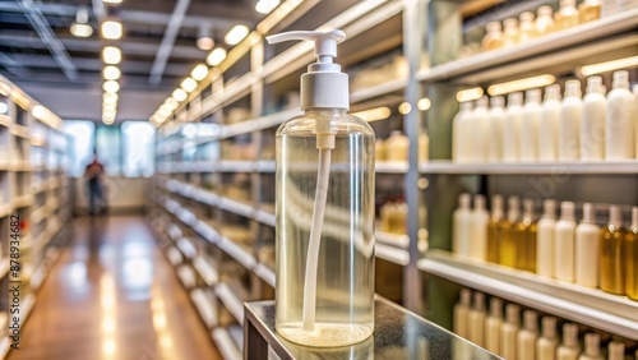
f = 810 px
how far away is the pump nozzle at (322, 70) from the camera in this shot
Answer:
The pump nozzle at (322, 70) sits about 53.3 cm away.
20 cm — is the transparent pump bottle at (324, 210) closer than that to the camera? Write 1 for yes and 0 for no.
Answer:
0
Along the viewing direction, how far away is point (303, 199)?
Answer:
53.6 cm or so.
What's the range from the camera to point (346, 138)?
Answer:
Point (346, 138) sits about 53.9 cm away.
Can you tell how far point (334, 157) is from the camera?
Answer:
Around 53.3 cm.
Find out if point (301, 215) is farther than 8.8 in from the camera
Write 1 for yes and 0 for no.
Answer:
1
